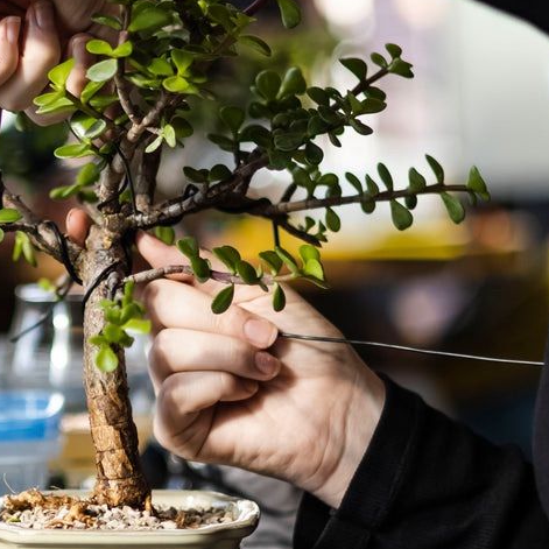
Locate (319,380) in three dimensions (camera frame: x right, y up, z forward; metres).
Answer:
(0.03, -0.06, 0.94)

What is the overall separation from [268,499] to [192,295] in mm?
295

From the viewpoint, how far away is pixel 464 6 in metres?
6.72

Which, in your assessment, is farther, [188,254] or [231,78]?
[231,78]

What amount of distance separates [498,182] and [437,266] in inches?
118

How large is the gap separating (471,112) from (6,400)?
584cm

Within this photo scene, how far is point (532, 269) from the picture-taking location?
402 cm

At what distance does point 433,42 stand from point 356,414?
20.2ft

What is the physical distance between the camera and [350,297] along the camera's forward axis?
3852 mm

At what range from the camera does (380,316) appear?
12.9 feet

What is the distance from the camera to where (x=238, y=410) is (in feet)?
3.10

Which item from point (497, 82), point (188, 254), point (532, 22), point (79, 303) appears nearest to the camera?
point (532, 22)

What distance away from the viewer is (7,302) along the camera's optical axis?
4.07 metres

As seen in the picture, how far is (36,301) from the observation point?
4.63ft

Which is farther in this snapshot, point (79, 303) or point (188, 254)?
point (79, 303)

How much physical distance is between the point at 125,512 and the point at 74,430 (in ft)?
1.67

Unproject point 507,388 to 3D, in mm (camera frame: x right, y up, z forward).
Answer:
(596, -292, 4028)

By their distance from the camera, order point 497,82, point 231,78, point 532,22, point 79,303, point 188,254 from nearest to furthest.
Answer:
point 532,22, point 188,254, point 231,78, point 79,303, point 497,82

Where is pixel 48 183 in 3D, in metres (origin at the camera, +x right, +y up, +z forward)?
(-0.49, 0.20, 3.31)

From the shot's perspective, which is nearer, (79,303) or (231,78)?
(231,78)

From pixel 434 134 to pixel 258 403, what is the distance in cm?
619

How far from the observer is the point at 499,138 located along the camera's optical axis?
687 centimetres

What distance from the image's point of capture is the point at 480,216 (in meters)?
4.44
